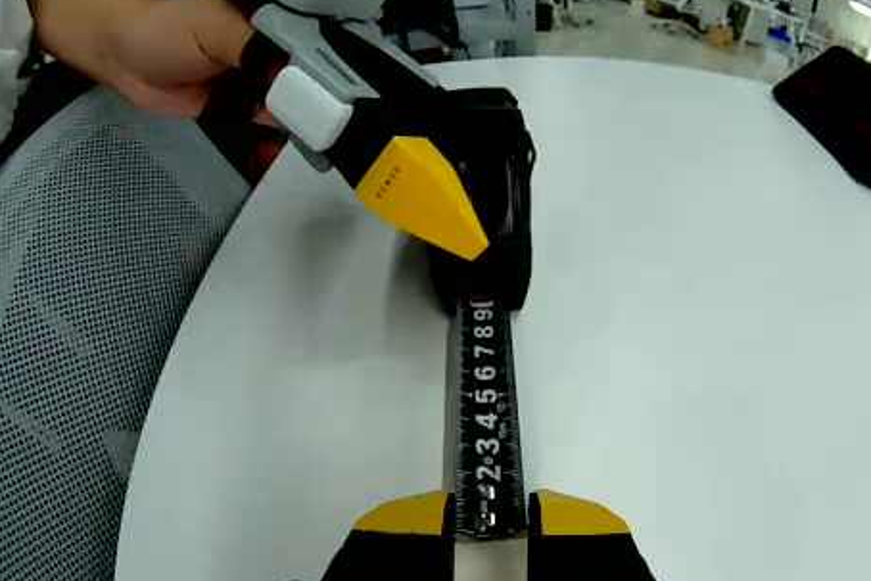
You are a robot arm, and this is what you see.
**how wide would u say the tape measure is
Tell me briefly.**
Looks like 2.1 centimetres.

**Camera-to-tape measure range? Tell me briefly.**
Maybe 11.7 centimetres.

